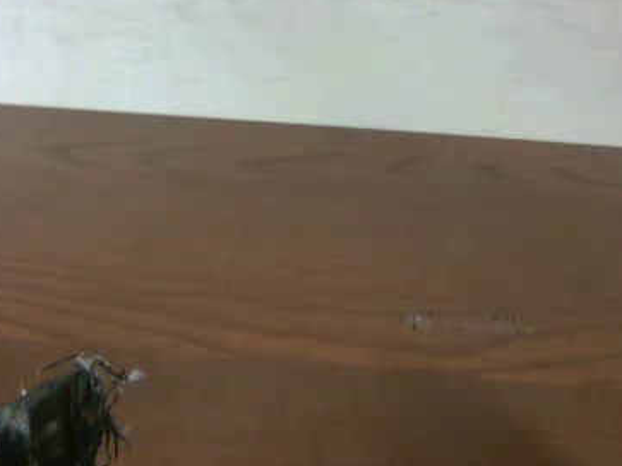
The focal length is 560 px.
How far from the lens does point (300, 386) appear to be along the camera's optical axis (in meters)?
0.315

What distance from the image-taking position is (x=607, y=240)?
42.8 cm

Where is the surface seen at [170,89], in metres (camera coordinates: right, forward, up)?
(-0.152, 0.624, 0.158)

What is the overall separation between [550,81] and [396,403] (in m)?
0.407

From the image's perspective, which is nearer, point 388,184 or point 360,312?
point 360,312

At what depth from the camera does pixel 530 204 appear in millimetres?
476

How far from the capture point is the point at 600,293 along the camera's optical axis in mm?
375

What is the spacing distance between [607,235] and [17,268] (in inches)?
17.63

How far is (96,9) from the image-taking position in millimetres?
590

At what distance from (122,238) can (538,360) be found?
1.014ft

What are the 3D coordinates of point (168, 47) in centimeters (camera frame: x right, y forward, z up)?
(-14.9, 59.8, 19.7)

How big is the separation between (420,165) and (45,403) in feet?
1.592

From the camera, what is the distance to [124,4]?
1.911 feet

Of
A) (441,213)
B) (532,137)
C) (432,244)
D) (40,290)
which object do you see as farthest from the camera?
(532,137)

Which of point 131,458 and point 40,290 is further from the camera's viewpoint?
point 40,290

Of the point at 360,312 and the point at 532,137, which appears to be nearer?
the point at 360,312

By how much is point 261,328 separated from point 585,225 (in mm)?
286

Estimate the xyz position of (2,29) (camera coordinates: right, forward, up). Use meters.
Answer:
(-0.327, 0.618, 0.218)

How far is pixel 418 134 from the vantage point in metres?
0.603

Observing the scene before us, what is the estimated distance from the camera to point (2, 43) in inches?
24.67

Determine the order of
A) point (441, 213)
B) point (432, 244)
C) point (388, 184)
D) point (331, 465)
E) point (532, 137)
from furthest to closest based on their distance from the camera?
point (532, 137) > point (388, 184) > point (441, 213) > point (432, 244) > point (331, 465)

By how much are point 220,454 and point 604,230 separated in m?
0.350

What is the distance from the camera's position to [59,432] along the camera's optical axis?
0.089 meters
